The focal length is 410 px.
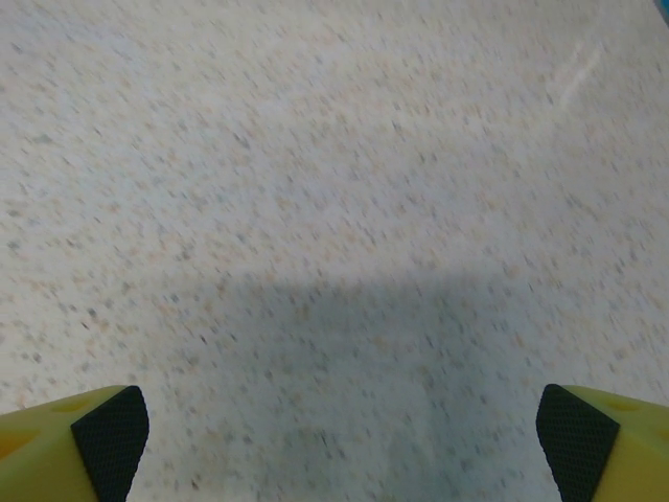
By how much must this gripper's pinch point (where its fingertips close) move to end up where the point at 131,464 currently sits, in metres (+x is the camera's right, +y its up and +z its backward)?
(-0.046, -0.011, 0.005)

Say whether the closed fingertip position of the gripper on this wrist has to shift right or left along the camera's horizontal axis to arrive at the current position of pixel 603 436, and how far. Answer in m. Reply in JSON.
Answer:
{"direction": "right", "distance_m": 0.046}

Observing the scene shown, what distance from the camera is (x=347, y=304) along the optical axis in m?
0.179

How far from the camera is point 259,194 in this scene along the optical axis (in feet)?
0.661

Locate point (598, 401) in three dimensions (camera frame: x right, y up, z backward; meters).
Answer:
(0.051, -0.028, -0.079)

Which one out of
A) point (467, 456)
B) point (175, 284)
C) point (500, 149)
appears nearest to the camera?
point (467, 456)

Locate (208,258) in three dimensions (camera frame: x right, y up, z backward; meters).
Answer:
(-0.057, -0.002, -0.183)

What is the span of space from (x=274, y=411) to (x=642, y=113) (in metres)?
0.281

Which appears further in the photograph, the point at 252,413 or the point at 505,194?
the point at 505,194

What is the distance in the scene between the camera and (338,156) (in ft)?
0.711

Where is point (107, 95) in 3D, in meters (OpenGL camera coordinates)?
(-0.126, 0.088, -0.223)

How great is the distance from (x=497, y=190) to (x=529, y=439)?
121mm

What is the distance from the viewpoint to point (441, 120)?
23.6 cm

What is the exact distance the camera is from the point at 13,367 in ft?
0.509

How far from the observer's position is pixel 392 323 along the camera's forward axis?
0.578ft

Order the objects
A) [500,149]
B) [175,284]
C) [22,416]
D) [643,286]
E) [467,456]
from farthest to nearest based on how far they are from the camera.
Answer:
1. [500,149]
2. [643,286]
3. [175,284]
4. [467,456]
5. [22,416]

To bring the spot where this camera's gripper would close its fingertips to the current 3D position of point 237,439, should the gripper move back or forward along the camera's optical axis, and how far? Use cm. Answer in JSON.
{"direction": "forward", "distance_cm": 5.7}

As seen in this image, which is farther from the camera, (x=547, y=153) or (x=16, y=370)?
(x=547, y=153)

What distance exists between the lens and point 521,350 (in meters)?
0.175

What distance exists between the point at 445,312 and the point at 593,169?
130 mm

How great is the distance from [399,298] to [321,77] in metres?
0.145

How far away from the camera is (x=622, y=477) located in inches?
2.64

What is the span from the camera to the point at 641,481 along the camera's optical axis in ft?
0.207

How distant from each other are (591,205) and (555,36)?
0.479 feet

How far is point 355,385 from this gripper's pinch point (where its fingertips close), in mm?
72

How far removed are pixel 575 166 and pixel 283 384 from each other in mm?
197

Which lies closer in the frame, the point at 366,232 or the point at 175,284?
the point at 175,284
